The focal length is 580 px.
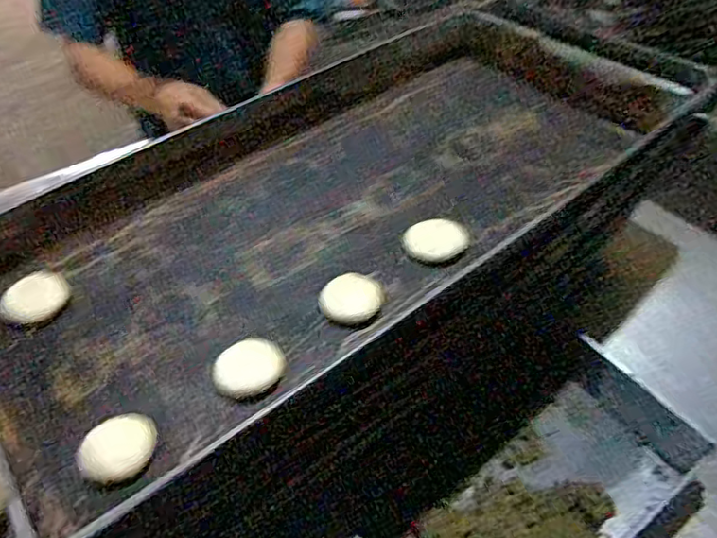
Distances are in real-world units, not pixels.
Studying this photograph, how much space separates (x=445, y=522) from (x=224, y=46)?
868mm

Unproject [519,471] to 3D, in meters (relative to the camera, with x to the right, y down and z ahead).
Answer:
(0.185, 0.234, 0.677)

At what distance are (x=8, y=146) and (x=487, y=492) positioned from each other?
2.303m

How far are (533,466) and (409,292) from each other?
0.275 m

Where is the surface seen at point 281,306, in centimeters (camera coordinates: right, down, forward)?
(-7.8, 3.8, 57.8)

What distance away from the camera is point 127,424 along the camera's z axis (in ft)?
1.523

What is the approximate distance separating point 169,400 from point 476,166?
45.1 centimetres

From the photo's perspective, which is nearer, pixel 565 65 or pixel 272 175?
pixel 272 175

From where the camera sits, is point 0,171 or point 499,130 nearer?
point 499,130

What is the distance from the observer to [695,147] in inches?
32.84

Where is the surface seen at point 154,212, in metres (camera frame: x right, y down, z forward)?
(-0.237, -0.066, 0.660)

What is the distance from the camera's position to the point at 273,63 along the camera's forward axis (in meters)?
1.070

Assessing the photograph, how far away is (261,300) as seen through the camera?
583mm

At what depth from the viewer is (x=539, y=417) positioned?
0.711 meters

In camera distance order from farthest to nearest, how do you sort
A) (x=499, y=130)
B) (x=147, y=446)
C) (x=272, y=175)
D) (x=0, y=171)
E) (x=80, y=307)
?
1. (x=0, y=171)
2. (x=499, y=130)
3. (x=272, y=175)
4. (x=80, y=307)
5. (x=147, y=446)

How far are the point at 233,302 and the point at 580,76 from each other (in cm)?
55.5

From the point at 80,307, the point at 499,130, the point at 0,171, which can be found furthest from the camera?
the point at 0,171

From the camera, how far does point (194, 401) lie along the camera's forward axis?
1.644ft

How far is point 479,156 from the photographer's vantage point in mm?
755

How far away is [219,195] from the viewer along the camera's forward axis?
680mm

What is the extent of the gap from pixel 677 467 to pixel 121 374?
0.597 metres

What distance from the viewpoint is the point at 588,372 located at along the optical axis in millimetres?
714

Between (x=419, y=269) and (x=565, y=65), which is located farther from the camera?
(x=565, y=65)
